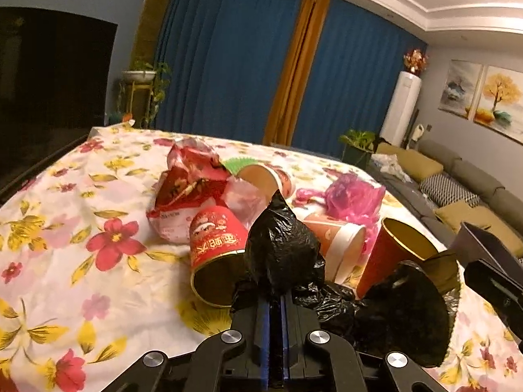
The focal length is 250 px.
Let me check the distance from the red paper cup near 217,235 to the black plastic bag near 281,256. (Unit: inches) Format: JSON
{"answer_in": 4.0}

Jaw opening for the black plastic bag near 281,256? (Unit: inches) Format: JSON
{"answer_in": 1.4}

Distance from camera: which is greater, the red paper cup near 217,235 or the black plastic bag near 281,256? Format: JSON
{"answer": "red paper cup"}

